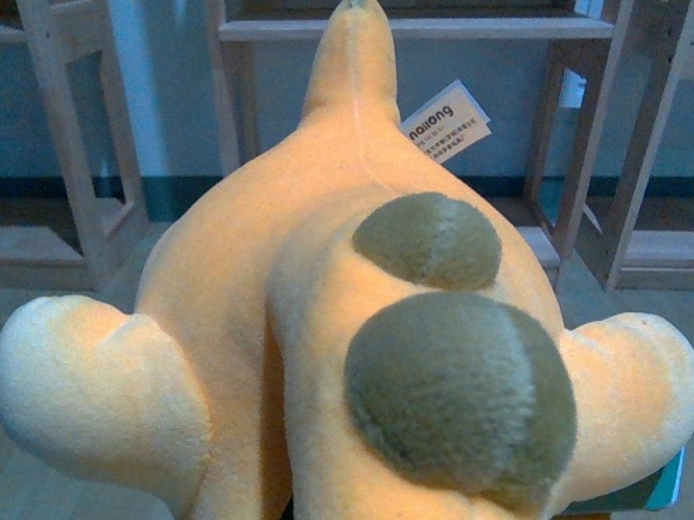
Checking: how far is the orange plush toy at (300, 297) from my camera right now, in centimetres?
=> 7.9 cm
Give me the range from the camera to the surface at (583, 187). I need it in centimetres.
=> 115.6 cm
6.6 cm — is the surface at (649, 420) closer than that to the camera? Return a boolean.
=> false
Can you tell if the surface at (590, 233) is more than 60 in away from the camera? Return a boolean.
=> false
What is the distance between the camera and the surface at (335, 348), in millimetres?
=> 68 mm
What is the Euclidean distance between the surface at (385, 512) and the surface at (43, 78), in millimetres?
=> 1118 mm
